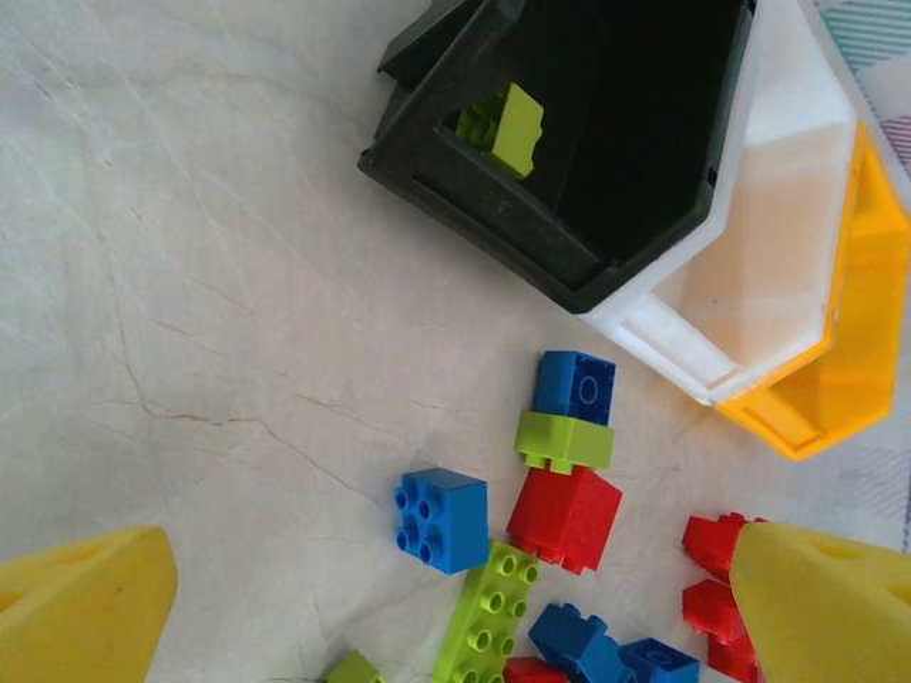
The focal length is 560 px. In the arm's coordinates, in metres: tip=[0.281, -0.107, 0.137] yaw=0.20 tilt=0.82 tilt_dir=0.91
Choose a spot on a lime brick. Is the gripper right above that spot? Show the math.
Lime brick: at (478, 643)
Where the gripper would land: (224, 463)
Gap right in the picture ~ 0.102 m
Gap up in the picture ~ -0.087 m
Picture right, in the arm's axes = (cos(yaw), sin(yaw)) = (cos(0.20), sin(0.20)) = (0.980, 0.199)
Picture up, in the arm's axes = (-sin(yaw), cos(yaw)) = (-0.199, 0.980)
Move = gap right * picture right + gap up * picture up = 0.102 * (0.980, 0.199) + (-0.087) * (-0.199, 0.980) = (0.117, -0.065) m
Target = tip + move = (0.281, -0.107) + (0.117, -0.065) = (0.398, -0.172) m
Length of the move = sqrt(0.117**2 + (-0.065)**2) = 0.134 m
Lined up (within 0.02 m)? 0.134 >= 0.02, so no
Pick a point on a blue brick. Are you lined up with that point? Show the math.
Blue brick: at (441, 504)
Where the gripper would land: (224, 463)
Gap right in the picture ~ 0.069 m
Gap up in the picture ~ -0.019 m
Picture right, in the arm's axes = (cos(yaw), sin(yaw)) = (cos(0.20), sin(0.20)) = (0.980, 0.199)
Picture up, in the arm's axes = (-sin(yaw), cos(yaw)) = (-0.199, 0.980)
Move = gap right * picture right + gap up * picture up = 0.069 * (0.980, 0.199) + (-0.019) * (-0.199, 0.980) = (0.071, -0.005) m
Target = tip + move = (0.281, -0.107) + (0.071, -0.005) = (0.352, -0.112) m
Length of the move = sqrt(0.071**2 + (-0.005)**2) = 0.071 m
Lined up (within 0.02 m)? 0.071 >= 0.02, so no
